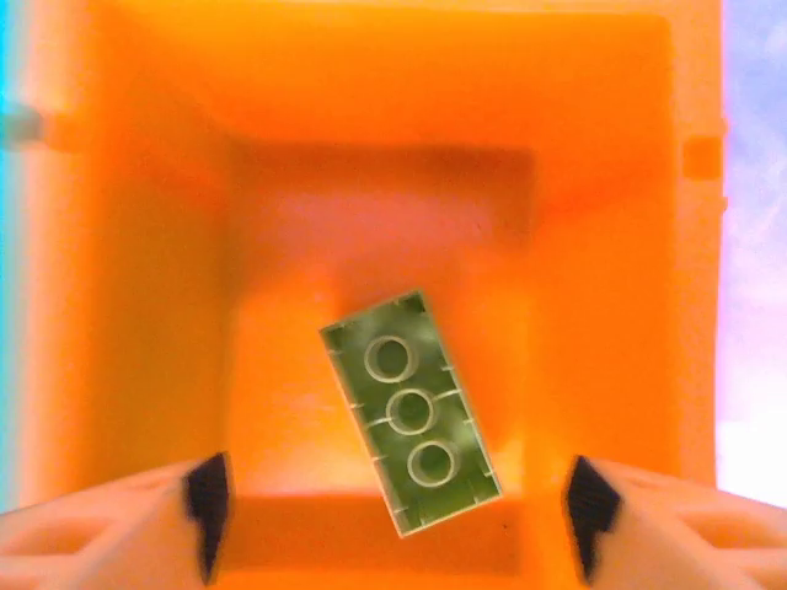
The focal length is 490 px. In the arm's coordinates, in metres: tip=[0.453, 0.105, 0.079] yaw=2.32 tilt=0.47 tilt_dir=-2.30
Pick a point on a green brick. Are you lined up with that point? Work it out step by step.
Green brick: pixel (397, 375)
Spot straight below the gripper: (401, 434)
Offset right in the picture ~ -0.001 m
Offset up in the picture ~ 0.016 m
Picture right, in the arm's axes = (cos(yaw), sin(yaw)) = (cos(2.32), sin(2.32)) = (-0.681, 0.732)
Picture up, in the arm's axes = (-sin(yaw), cos(yaw)) = (-0.732, -0.681)
Move = offset right * picture right + offset up * picture up = -0.001 * (-0.681, 0.732) + 0.016 * (-0.732, -0.681) = (-0.011, -0.012) m
Target = tip + move = (0.453, 0.105) + (-0.011, -0.012) = (0.442, 0.093) m
Length of the move = sqrt((-0.011)**2 + (-0.012)**2) = 0.016 m
Lined up (within 0.02 m)? 0.016 < 0.02, so yes
